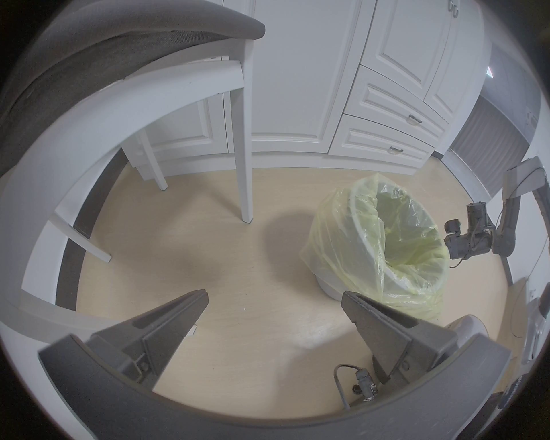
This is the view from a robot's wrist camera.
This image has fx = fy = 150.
<question>Could you tell me how far apart point (249, 202) and point (298, 252) really are (cm)? Leave out the unit.</question>
<answer>19.2</answer>
<question>Is it point (385, 198) or point (249, 202) that's closer to the camera?</question>
<answer>point (385, 198)</answer>
<question>I need the depth offset of point (215, 187) relative to point (298, 252), please. Report lengths in cm. Leave out the unit.</question>
<answer>10.7</answer>
<question>Is point (329, 336) more distant from the camera than 50 centimeters? True or false?</question>
<answer>False</answer>
<question>Say which is nearer to the lens: point (179, 281) or point (353, 304).</question>
<answer>point (353, 304)</answer>
<question>Find the real distance, not the image one, between point (215, 187) and point (385, 198). Report lengths in cm. Leave out the unit.</question>
<answer>52.6</answer>
<question>What's the distance between point (179, 281) and point (353, 304) (cm)? Leave out the unit.</question>
<answer>40.3</answer>
